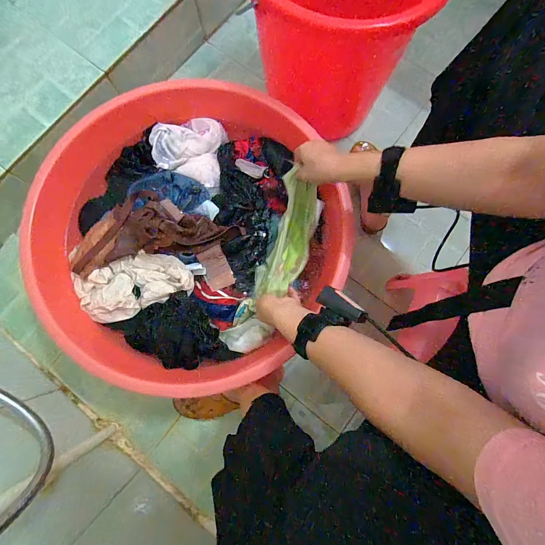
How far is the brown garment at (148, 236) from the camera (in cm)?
56.5
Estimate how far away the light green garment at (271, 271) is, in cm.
55.9
